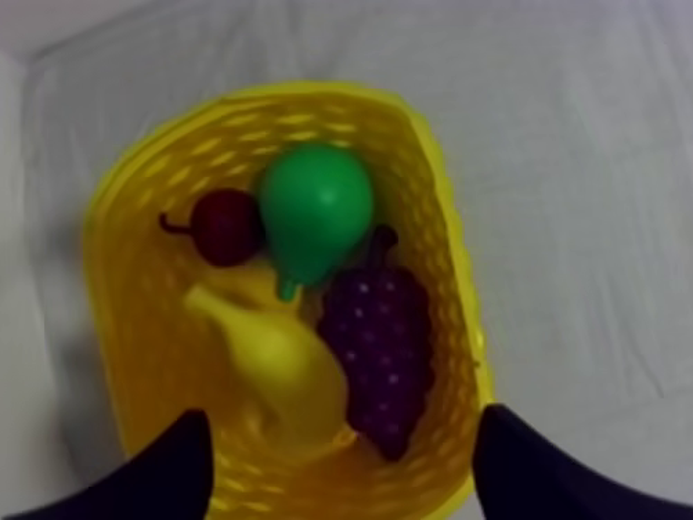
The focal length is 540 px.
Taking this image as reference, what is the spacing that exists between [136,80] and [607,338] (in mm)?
398

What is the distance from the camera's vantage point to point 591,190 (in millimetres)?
328

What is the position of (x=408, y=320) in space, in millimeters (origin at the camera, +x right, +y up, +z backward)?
(35, -34, -299)

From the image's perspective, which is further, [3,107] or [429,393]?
[3,107]

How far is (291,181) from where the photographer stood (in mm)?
295

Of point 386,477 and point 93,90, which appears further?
point 93,90

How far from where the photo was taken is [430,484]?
270mm

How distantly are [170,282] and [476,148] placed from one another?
216 mm

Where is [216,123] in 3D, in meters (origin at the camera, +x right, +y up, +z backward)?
(-0.071, 0.075, -0.282)

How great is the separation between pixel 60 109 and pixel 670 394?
0.522 meters

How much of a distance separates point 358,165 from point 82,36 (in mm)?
276

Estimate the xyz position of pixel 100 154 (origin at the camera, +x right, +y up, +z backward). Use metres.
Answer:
(-0.194, 0.084, -0.386)

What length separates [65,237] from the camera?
15.02 inches

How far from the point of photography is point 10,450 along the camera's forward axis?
0.985 ft

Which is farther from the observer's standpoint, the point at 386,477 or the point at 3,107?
the point at 3,107

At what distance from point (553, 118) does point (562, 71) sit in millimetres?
36

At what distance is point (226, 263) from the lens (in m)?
0.327

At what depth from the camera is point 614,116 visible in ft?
1.067

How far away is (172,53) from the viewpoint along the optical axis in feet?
1.250

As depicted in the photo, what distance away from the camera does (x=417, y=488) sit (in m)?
0.274

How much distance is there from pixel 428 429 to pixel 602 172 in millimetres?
202
